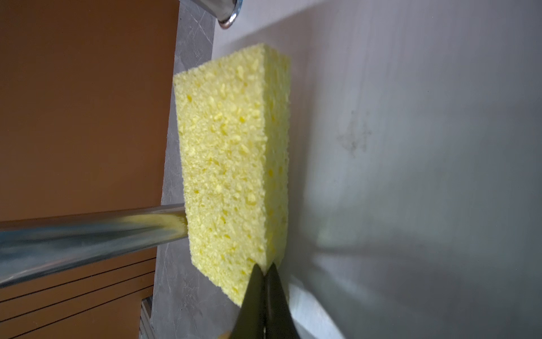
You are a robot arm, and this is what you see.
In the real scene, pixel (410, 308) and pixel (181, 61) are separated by 45cm, point to point.
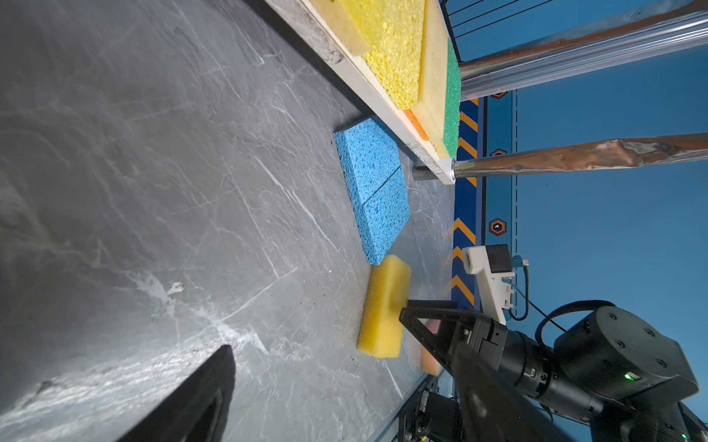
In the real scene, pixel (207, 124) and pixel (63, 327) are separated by 11cm, point to point.
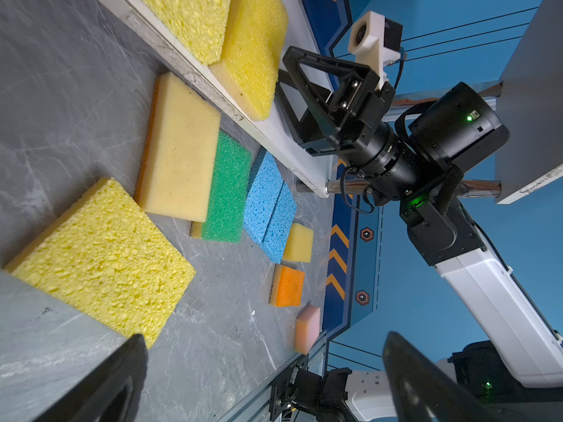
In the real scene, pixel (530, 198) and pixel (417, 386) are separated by 91cm, point to point.
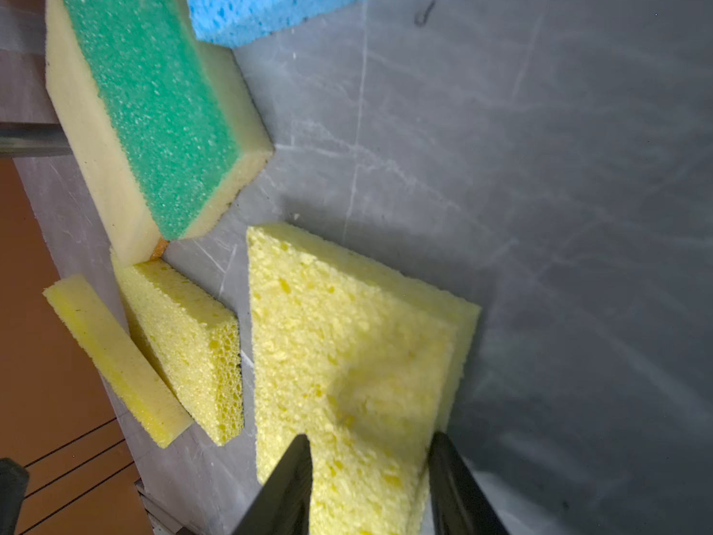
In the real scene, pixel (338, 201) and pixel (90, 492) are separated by 66cm, point to point.
